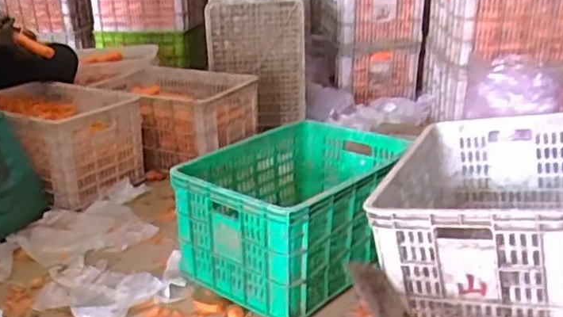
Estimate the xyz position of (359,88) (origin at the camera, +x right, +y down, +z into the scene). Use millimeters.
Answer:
(314, -284, 2514)

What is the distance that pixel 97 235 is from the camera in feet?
4.928

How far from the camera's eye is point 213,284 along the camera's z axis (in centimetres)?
129.1

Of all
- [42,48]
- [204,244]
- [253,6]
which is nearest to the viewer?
[204,244]

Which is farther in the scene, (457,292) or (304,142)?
(304,142)

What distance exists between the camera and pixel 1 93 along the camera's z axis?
6.234ft

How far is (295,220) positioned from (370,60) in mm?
1562

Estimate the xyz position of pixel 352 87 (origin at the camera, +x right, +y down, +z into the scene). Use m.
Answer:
(0.285, -0.287, 2.510)

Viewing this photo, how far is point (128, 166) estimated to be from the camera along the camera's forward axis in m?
1.838

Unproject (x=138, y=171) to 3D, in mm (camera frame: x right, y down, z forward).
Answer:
(-451, 41, 1871)

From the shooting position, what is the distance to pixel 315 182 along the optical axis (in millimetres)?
1642

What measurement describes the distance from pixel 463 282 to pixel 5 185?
1064mm

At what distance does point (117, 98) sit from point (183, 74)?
1.247 feet

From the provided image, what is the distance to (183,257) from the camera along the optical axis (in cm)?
133.5

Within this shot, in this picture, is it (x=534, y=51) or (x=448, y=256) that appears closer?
(x=448, y=256)

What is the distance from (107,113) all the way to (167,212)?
37.0cm

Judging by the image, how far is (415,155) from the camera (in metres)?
1.344

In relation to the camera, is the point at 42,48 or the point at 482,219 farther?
the point at 42,48

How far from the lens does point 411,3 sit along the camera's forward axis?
7.806 ft

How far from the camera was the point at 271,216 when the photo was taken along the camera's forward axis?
1.110 m

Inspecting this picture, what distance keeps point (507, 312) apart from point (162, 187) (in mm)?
1080

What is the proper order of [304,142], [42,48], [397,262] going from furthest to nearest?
1. [42,48]
2. [304,142]
3. [397,262]

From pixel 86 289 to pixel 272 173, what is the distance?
0.531 m
